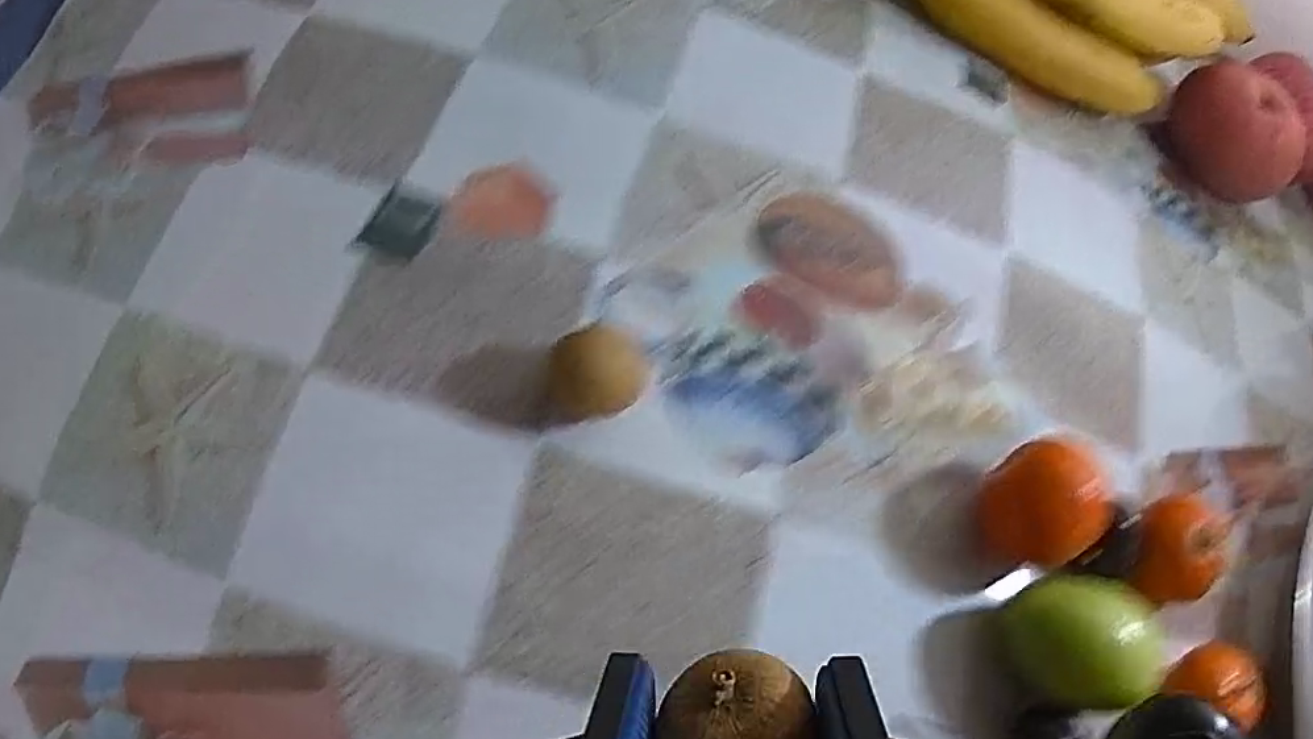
the small round brown fruit at pixel (597, 365) is the destination; in depth from the camera, the small brown rough-skinned fruit at pixel (736, 717) goes farther
Considering only the image's vertical axis, the way the small round brown fruit at pixel (597, 365) lies from the small brown rough-skinned fruit at pixel (736, 717) is up.
